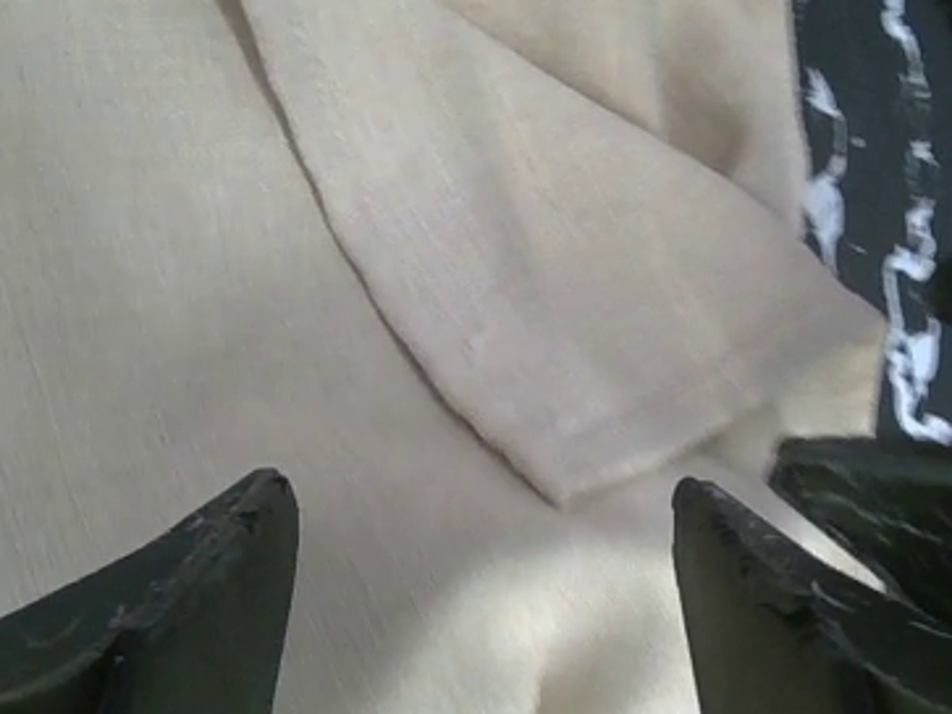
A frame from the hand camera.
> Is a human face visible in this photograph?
No, none is visible.
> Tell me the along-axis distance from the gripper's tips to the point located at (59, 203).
The point located at (59, 203): 5.1 cm.
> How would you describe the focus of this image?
The image is somewhat soft, with limited fine detail and blurring in places.
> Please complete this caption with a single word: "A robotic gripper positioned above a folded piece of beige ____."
Fabric
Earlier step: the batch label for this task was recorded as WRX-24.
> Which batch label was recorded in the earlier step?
WRX-24
